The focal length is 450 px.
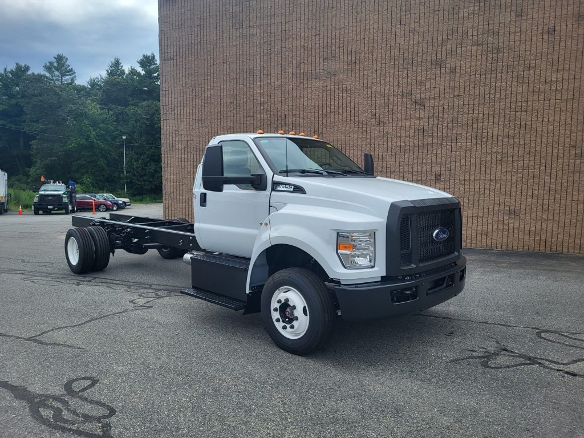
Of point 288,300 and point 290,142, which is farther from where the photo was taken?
point 290,142

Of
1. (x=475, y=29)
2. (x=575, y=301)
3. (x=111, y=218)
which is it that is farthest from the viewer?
(x=475, y=29)

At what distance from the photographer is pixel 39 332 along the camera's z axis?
5.12 meters

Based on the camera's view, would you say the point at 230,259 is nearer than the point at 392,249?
No

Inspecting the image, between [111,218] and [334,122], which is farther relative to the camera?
[334,122]

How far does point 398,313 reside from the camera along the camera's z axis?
13.5 feet

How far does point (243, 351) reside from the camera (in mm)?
4582

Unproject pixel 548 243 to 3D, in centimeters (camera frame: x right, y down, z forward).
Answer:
(610, 58, 1065)

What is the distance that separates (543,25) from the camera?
10.4 meters

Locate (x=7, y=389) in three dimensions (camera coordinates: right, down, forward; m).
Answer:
(-2.35, 1.41, 3.70)

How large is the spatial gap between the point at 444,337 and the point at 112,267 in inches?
270

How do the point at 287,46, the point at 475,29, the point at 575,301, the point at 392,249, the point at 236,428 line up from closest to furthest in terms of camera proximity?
1. the point at 236,428
2. the point at 392,249
3. the point at 575,301
4. the point at 475,29
5. the point at 287,46

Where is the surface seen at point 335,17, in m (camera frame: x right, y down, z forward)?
(1.21, -5.56, 12.37)

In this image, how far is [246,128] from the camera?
13.8 m

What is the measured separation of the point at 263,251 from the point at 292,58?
9576mm

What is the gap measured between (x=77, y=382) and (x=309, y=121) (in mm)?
10348

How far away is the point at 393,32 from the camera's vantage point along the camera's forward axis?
11734mm

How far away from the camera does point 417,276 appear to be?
4.30 m

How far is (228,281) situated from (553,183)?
8858 millimetres

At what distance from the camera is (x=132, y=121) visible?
65.9 meters

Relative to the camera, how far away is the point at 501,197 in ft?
36.0

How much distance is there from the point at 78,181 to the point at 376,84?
6275 cm

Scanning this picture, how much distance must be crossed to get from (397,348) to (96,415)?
2892 mm
